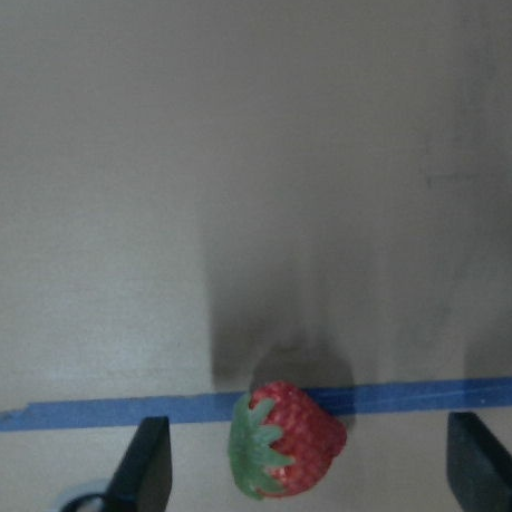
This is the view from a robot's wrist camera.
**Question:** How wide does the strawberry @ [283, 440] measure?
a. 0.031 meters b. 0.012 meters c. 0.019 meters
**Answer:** a

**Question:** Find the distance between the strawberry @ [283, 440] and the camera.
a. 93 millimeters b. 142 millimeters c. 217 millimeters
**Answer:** b

